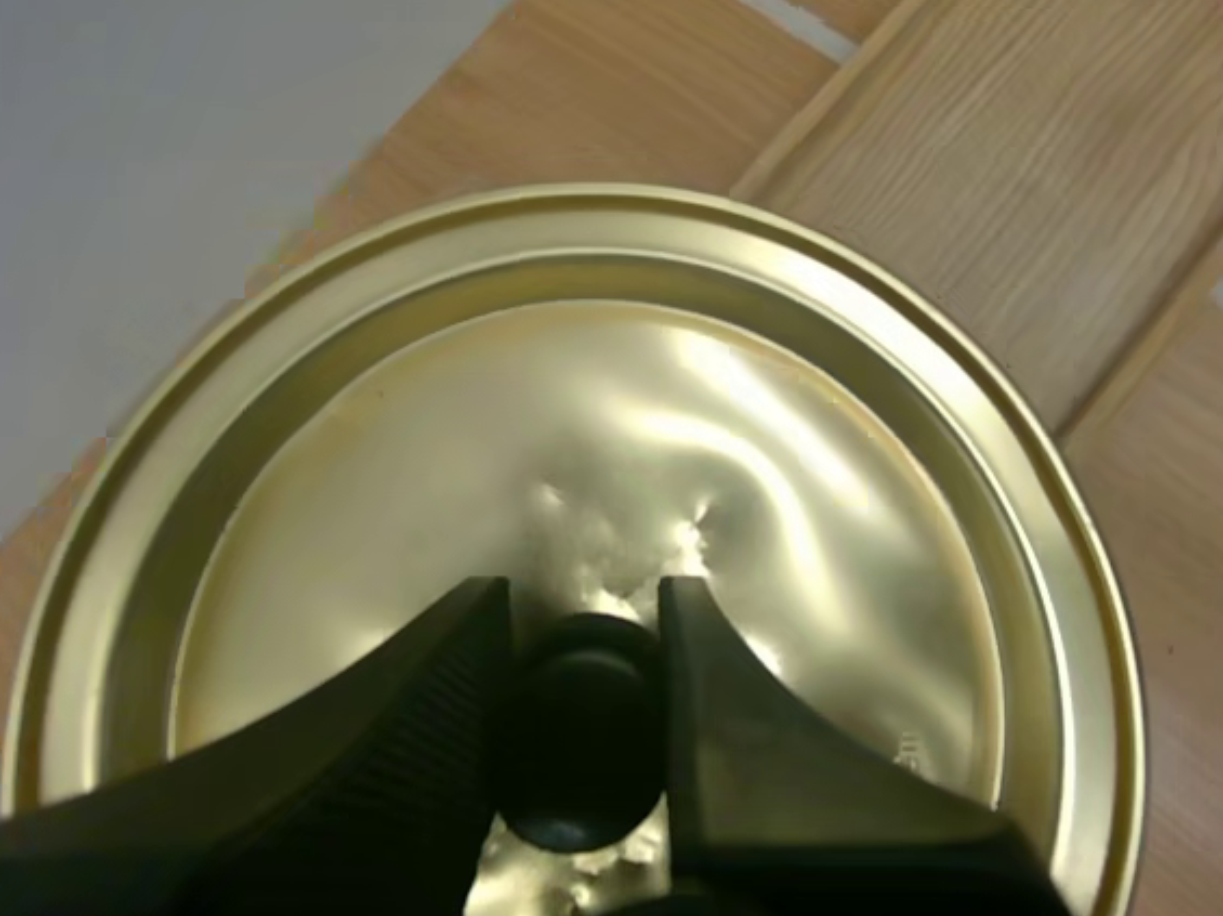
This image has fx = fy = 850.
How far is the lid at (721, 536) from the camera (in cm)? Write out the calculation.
Physical size ≈ 15.5 cm
Opposite edges: (100, 474), (1110, 575)
Size in the image = √((1110 − 100)² + (575 − 474)²) = 1015 px
Distance from the camera = focal length × physical size ÷ size in the image = 850 × 15.5 ÷ 1015 = 13.0 cm
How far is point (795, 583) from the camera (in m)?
0.14
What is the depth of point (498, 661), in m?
0.12
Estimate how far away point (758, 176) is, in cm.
32.1
